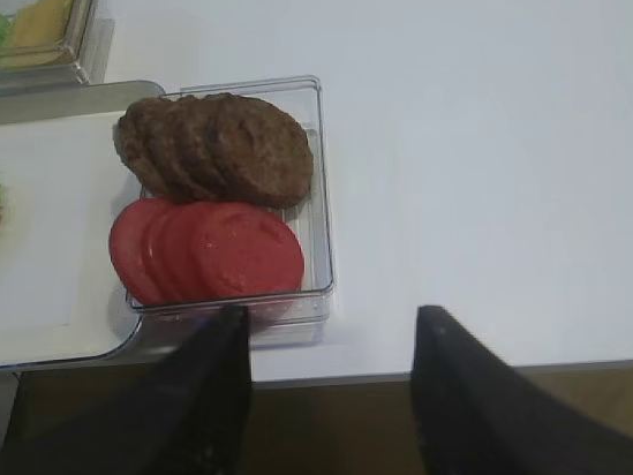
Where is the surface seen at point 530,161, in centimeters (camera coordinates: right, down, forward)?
(17.0, -6.0, 44.3)

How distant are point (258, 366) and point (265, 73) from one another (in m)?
0.28

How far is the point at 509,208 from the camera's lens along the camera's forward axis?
42.3 cm

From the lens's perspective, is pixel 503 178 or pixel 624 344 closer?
pixel 624 344

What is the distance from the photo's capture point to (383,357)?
1.225ft

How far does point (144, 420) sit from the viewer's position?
0.238 feet

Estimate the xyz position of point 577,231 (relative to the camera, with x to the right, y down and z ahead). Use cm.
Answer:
(19.0, -0.5, 40.8)

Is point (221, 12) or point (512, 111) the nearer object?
point (512, 111)

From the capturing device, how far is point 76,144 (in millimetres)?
499

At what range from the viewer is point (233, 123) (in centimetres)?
41.1

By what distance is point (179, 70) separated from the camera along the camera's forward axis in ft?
1.77

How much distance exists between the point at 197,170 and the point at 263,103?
8.3cm

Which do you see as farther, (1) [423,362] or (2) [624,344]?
(2) [624,344]

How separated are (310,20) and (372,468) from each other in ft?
2.97

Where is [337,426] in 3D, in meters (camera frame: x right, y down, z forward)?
(0.044, 0.397, 1.193)

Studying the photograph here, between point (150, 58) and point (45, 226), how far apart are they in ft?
0.65

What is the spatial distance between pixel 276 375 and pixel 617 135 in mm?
328

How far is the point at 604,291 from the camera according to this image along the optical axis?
1.255ft

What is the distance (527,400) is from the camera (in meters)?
0.08

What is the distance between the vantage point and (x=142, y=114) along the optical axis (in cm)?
41.2

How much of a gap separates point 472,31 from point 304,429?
0.92 m

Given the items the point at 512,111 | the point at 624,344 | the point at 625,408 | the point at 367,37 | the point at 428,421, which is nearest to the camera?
the point at 428,421

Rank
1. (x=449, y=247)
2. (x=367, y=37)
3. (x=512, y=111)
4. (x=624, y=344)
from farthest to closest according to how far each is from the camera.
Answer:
(x=367, y=37), (x=512, y=111), (x=449, y=247), (x=624, y=344)
